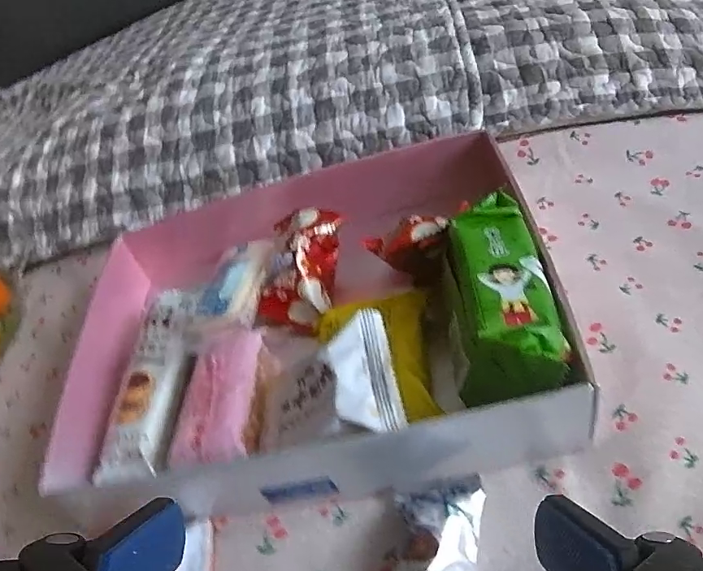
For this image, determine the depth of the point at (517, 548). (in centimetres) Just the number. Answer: 21.7
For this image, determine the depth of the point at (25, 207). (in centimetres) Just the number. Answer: 47.6
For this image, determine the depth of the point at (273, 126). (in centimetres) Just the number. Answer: 42.3
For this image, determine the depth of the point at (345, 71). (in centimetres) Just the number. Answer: 42.2
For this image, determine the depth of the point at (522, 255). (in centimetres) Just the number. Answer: 25.9
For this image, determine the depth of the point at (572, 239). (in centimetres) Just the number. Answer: 33.5
